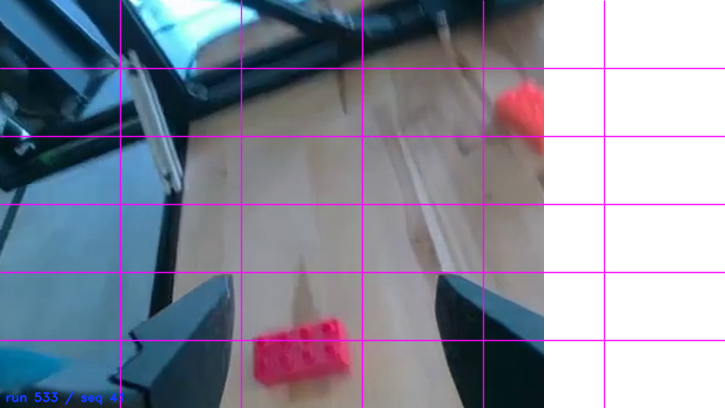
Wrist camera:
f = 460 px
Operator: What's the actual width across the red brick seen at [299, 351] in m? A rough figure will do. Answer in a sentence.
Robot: It's about 0.04 m across.
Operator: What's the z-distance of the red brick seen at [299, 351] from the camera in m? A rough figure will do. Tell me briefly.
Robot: 0.31 m.
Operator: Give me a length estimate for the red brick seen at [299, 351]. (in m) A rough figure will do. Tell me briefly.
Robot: About 0.07 m.
